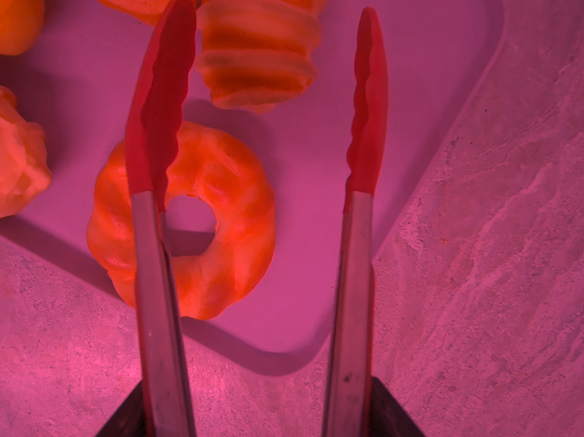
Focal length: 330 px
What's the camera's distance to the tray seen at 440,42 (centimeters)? Roughly 20.6 centimetres.
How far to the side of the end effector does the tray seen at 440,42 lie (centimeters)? Right: 11.7 centimetres.
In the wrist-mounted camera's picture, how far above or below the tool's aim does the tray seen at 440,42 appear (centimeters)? Up: 8.1 centimetres.
